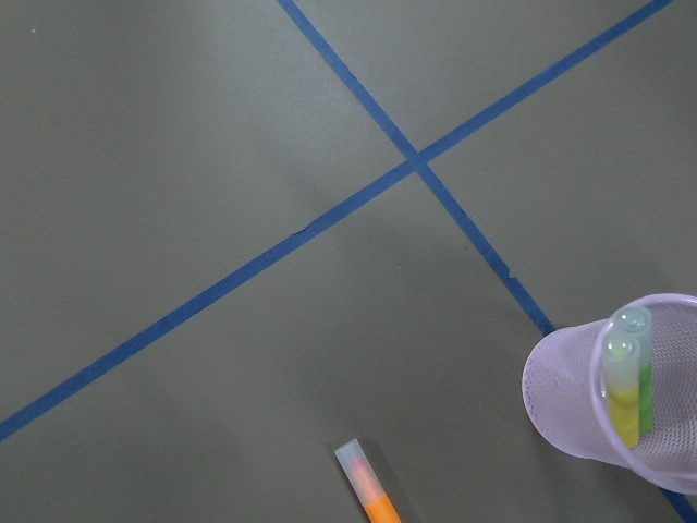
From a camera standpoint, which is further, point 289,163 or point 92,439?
point 289,163

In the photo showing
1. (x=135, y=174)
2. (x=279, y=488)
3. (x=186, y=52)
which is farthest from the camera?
(x=186, y=52)

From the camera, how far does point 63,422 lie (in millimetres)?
312

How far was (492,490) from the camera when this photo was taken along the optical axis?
0.31 m

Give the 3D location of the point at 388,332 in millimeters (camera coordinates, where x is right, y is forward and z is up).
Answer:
(26, 333, -46)

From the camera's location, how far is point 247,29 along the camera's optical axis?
383 millimetres

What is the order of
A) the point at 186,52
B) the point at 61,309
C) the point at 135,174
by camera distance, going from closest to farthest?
the point at 61,309
the point at 135,174
the point at 186,52

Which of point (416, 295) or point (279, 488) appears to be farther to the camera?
point (416, 295)

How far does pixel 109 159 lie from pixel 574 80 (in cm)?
34.7

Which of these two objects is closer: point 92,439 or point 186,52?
point 92,439

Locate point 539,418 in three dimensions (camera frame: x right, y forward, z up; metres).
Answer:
(0.117, 0.308, -0.095)

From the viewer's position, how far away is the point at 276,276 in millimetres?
339

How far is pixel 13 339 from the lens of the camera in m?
0.32

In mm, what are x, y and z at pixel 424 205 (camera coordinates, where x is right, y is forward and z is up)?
(53, 355, 41)

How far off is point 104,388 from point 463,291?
9.46 inches

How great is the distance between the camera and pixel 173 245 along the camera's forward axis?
1.120 feet

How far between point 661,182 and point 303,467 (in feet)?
1.05

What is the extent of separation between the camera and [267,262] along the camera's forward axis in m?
0.34

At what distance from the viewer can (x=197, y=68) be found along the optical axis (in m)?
0.37

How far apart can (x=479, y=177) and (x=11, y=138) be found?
13.10 inches

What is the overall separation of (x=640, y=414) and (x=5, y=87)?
462 mm

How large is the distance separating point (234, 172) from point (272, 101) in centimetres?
6.1

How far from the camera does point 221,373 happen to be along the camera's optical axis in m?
0.32
